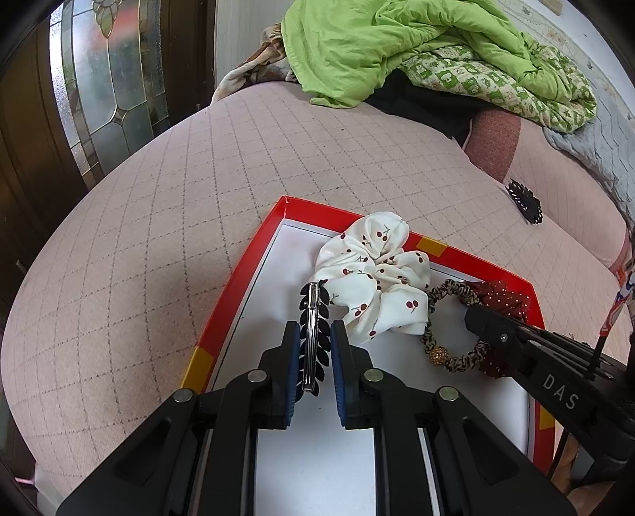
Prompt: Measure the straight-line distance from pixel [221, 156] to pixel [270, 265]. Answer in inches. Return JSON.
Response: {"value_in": 7.2}

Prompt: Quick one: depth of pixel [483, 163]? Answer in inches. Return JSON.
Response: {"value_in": 16.8}

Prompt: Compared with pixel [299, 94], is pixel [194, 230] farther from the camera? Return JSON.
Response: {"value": false}

